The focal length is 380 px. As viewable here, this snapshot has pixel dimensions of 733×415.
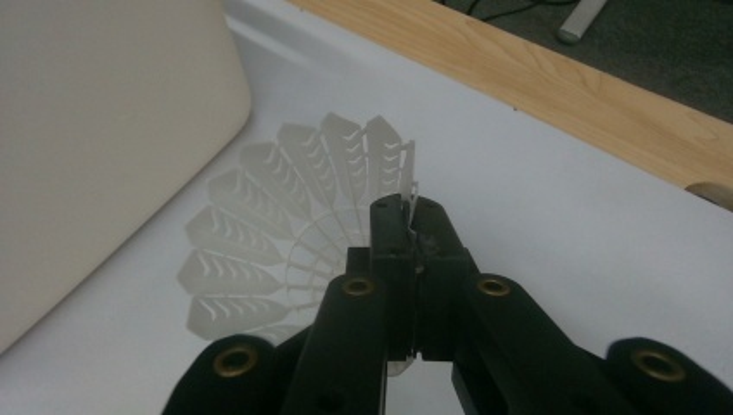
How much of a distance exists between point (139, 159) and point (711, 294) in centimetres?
32.6

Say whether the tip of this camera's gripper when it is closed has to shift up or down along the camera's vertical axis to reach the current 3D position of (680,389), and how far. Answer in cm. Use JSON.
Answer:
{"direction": "down", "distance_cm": 1.9}

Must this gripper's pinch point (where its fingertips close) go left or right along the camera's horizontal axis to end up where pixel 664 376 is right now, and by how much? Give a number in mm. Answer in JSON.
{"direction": "right", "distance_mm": 35}

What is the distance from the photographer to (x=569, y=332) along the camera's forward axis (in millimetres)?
207

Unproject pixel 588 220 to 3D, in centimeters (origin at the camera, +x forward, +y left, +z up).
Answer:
(23.5, -14.0, -0.9)

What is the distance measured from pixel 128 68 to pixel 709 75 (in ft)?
4.904

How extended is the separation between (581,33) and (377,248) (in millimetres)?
1363

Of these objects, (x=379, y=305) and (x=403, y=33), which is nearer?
(x=379, y=305)

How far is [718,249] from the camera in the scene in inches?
8.92

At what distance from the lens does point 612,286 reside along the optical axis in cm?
21.8

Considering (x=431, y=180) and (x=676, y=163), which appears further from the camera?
(x=676, y=163)

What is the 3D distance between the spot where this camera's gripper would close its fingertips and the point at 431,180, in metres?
0.142

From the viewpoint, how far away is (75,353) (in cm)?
20.3

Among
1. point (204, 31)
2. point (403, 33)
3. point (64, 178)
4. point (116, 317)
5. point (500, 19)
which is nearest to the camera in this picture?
point (64, 178)

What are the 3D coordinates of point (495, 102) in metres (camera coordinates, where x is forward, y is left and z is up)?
(0.276, -0.095, 0.077)

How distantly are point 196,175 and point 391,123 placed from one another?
5.44 inches

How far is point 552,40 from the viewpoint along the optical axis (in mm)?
1180

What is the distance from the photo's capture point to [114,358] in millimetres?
202

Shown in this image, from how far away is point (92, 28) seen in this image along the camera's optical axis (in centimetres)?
14.1

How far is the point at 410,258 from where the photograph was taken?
0.080m

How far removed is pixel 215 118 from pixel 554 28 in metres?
1.308

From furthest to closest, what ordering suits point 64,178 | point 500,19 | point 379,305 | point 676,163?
point 500,19 → point 676,163 → point 64,178 → point 379,305

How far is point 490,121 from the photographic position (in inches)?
10.57

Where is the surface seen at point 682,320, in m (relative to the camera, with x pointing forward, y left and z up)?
(0.209, -0.177, -0.064)

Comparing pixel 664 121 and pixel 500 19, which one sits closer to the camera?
pixel 664 121

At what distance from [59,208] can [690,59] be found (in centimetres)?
154.2

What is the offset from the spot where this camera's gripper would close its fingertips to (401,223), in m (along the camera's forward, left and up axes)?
(-0.017, 0.000, 0.002)
